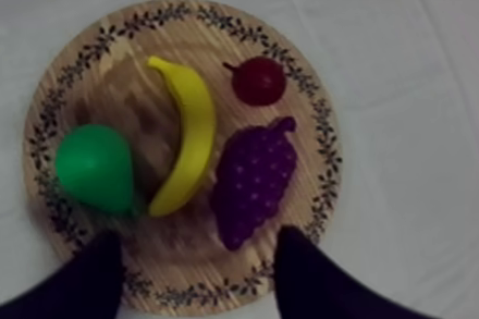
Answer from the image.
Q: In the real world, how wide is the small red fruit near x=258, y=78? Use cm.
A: 5.0cm
